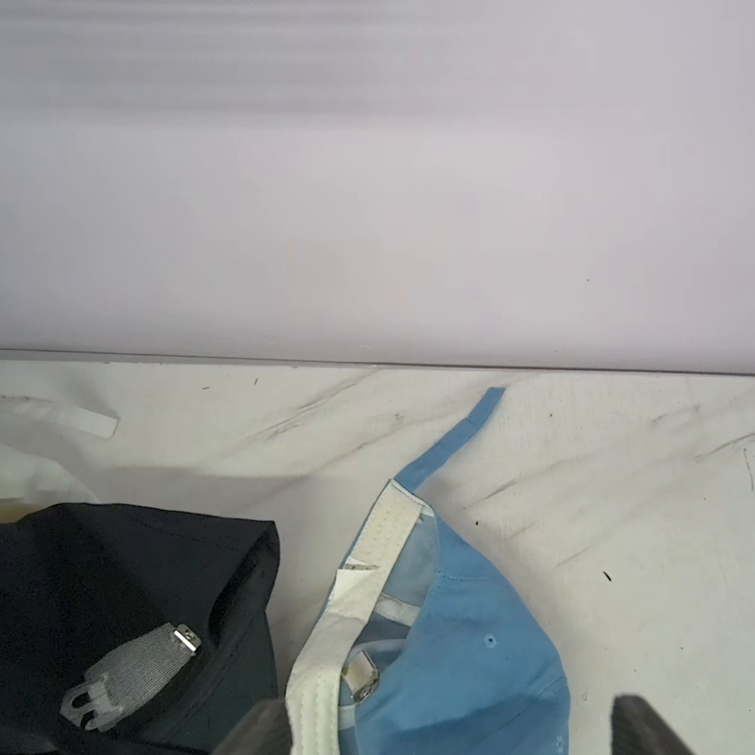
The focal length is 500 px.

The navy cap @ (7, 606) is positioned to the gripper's left.
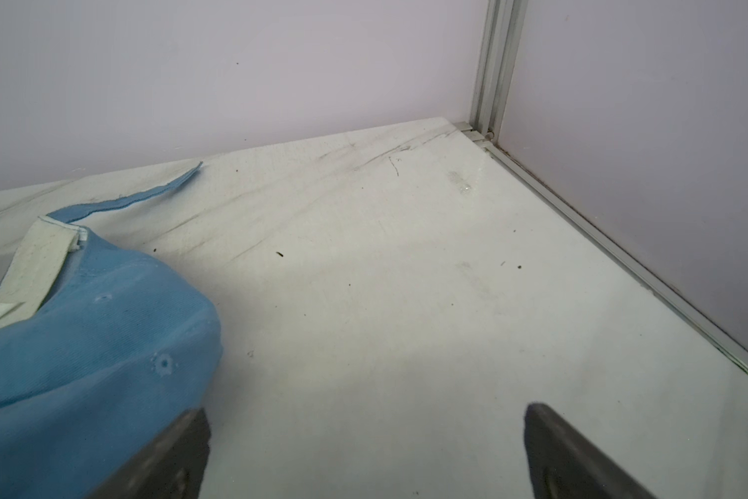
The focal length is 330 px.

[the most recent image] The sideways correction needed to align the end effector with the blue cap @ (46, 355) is 134 millimetres to the left.
